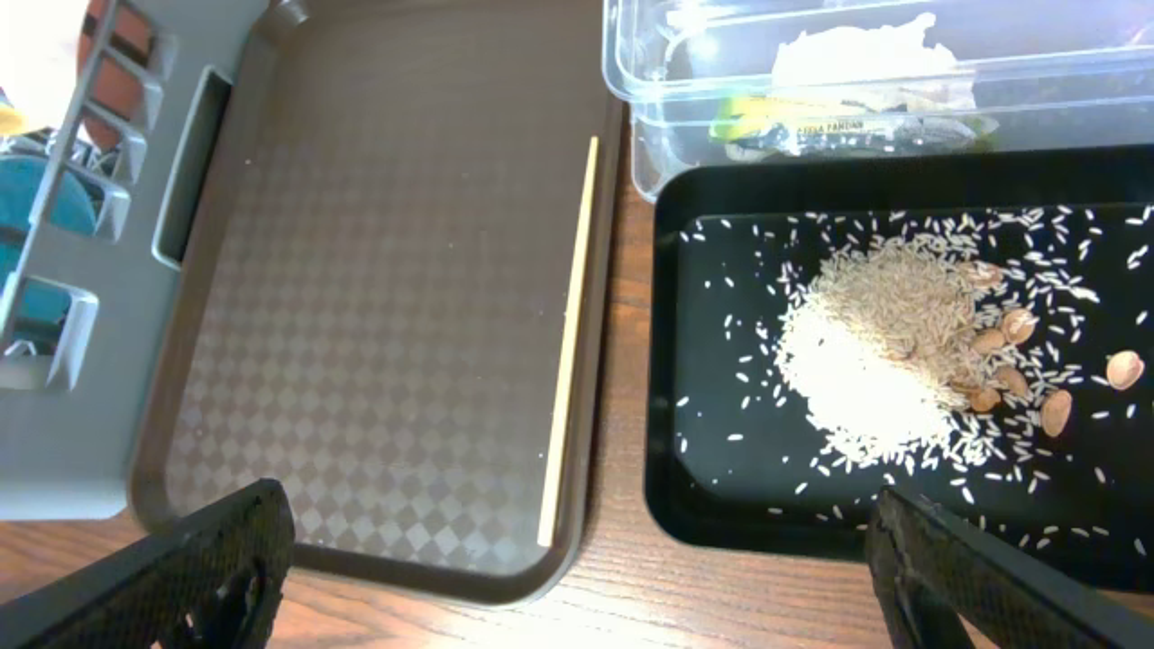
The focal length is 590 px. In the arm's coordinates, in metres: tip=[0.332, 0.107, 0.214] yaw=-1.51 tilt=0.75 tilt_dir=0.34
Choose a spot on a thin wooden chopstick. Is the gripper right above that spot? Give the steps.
Thin wooden chopstick: at (559, 429)
Going straight down, the gripper lands at: (678, 510)
Offset right in the picture ≈ -0.063 m
Offset up in the picture ≈ 0.041 m
Picture right, in the arm's axes = (cos(yaw), sin(yaw)) = (cos(-1.51), sin(-1.51)) = (0.061, -0.998)
Picture up, in the arm's axes = (-sin(yaw), cos(yaw)) = (0.998, 0.061)
Move = offset right · picture right + offset up · picture up = -0.063 · (0.061, -0.998) + 0.041 · (0.998, 0.061) = (0.037, 0.065) m
Goal = tip + move = (0.332, 0.107) + (0.037, 0.065) = (0.369, 0.172) m
Distance to move = √(0.037² + 0.065²) = 0.075 m
Lined up (within 0.02 m)? 0.075 ≥ 0.02, so no
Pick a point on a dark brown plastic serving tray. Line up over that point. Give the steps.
Dark brown plastic serving tray: at (357, 366)
Going straight down, the gripper lands at: (678, 510)
Offset right in the picture ≈ -0.194 m
Offset up in the picture ≈ 0.082 m
Picture right, in the arm's axes = (cos(yaw), sin(yaw)) = (cos(-1.51), sin(-1.51)) = (0.061, -0.998)
Picture up, in the arm's axes = (-sin(yaw), cos(yaw)) = (0.998, 0.061)
Move = offset right · picture right + offset up · picture up = -0.194 · (0.061, -0.998) + 0.082 · (0.998, 0.061) = (0.070, 0.199) m
Goal = tip + move = (0.332, 0.107) + (0.070, 0.199) = (0.402, 0.306) m
Distance to move = √(0.070² + 0.199²) = 0.211 m
Already lined up (within 0.02 m)? 0.211 ≥ 0.02, so no
